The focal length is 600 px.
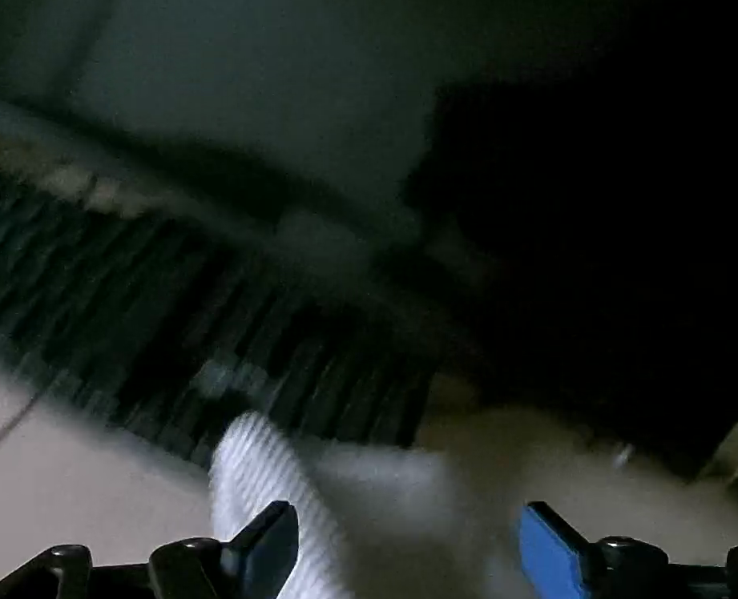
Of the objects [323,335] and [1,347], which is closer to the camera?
[1,347]

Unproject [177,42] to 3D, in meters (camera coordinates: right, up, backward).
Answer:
(-0.105, 0.143, -0.303)

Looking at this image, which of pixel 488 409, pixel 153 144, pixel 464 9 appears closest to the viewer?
pixel 464 9

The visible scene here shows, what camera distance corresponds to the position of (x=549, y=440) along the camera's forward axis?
0.463m

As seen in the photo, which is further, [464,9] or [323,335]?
[323,335]

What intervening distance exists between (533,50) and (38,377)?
29.7cm

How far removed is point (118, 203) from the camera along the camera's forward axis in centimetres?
37.0

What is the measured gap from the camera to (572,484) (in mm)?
429

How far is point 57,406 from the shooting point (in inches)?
11.33

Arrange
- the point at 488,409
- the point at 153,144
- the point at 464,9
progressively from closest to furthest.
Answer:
the point at 464,9 → the point at 153,144 → the point at 488,409

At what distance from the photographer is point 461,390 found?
467 millimetres

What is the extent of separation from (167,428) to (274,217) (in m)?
0.126

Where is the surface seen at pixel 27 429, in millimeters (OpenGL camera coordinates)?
(-177, -61, -275)

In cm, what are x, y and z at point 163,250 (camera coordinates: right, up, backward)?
(-12.5, 3.2, -35.8)

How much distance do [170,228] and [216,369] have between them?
0.106 metres

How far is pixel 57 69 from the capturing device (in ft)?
1.043

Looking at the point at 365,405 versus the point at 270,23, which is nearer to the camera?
the point at 270,23

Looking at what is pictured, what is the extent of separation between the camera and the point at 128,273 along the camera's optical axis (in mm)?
338

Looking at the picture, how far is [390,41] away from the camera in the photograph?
288 millimetres

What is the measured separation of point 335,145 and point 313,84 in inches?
1.36

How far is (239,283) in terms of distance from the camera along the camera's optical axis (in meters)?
0.363

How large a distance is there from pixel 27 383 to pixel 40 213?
0.118 meters

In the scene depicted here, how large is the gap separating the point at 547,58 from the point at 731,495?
0.477 metres
